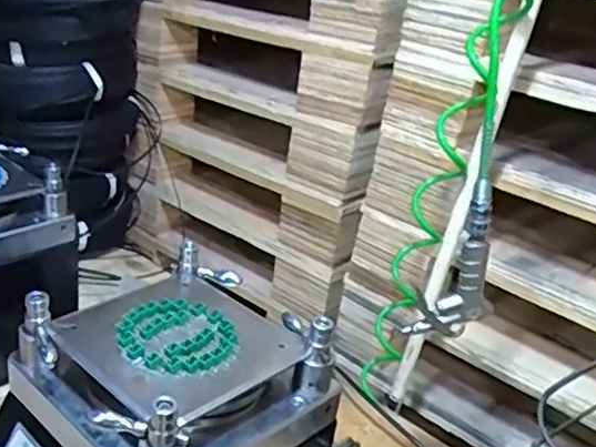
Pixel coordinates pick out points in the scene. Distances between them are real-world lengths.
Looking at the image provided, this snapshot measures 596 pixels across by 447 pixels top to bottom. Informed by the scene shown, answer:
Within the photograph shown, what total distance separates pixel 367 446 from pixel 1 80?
2.704 ft

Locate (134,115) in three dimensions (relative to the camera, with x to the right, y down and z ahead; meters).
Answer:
(-0.315, -0.208, 1.267)

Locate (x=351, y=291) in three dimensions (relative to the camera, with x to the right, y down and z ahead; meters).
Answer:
(0.084, 0.111, 1.100)

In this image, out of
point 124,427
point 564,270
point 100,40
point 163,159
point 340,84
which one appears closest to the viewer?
point 124,427

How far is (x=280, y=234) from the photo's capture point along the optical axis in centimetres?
121.6

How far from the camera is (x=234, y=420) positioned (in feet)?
1.775

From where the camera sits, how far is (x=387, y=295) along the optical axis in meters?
1.051

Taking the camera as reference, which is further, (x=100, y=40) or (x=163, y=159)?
(x=163, y=159)

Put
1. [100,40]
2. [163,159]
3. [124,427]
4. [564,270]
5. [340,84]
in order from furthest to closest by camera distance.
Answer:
[163,159], [100,40], [340,84], [564,270], [124,427]

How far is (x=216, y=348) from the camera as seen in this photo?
1.828 feet

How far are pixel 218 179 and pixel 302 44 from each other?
0.569 metres

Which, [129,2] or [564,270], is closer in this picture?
[564,270]

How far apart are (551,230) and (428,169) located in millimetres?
247

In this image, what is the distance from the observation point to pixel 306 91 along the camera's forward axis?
1.072m

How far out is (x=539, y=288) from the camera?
2.896ft

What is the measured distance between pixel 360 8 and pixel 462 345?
0.500m

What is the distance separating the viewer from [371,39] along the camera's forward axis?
99.4 cm

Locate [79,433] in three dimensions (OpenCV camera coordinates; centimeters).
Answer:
(-17.4, 16.8, 50.8)

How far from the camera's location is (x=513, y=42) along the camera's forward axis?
2.591ft

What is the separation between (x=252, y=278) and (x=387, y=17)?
0.631 meters

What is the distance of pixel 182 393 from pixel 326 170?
0.633 metres

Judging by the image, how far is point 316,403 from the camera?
587 millimetres

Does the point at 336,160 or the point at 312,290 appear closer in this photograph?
the point at 336,160
